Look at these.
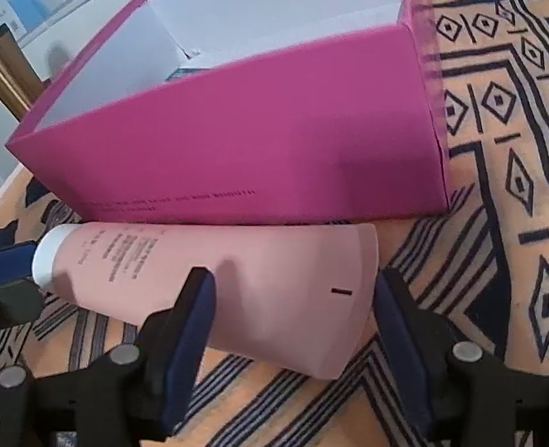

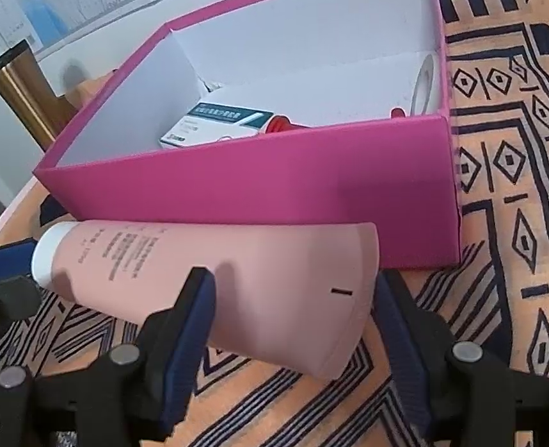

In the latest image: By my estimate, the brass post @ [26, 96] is 46.9 cm from the camera.
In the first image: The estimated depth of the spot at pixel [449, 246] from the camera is 16.8 cm.
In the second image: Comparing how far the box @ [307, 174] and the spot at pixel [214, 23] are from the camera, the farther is the spot at pixel [214, 23].
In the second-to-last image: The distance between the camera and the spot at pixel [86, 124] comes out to 19.1 cm.
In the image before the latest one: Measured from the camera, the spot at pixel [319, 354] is 11.9 cm away.
